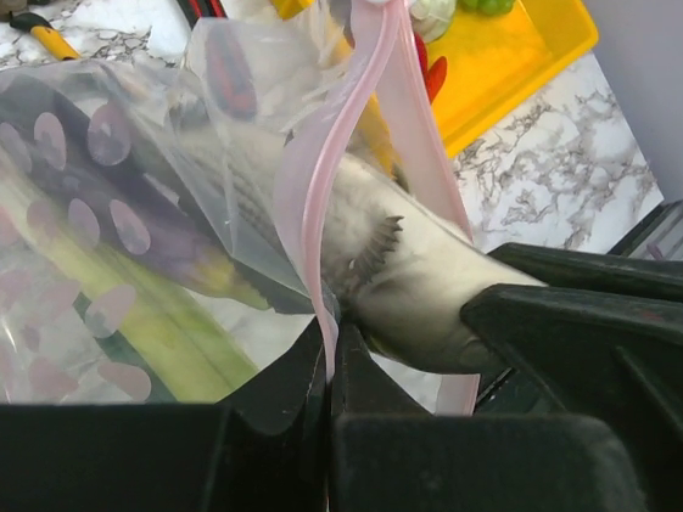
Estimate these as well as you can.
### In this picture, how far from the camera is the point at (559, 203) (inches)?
Around 23.5in.

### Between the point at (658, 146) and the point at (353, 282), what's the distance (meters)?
It's about 0.780m.

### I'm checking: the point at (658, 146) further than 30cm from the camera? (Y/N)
Y

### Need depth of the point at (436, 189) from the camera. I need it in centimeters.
14.3cm, roughly.

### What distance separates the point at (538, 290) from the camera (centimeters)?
The camera is 11.7cm from the point at (538, 290).

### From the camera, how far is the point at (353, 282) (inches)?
Roughly 5.2in from the viewpoint.

